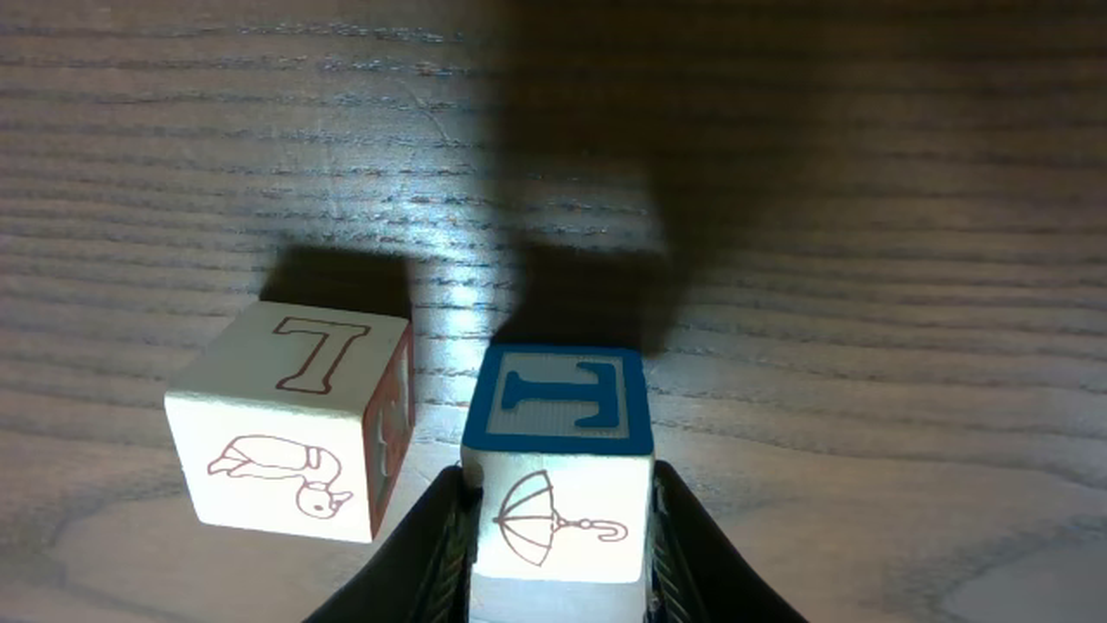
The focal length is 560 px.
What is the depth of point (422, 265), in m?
0.103
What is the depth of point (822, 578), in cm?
13.9
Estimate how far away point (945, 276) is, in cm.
9.8
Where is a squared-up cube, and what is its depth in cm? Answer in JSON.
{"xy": [289, 412], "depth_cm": 8.5}
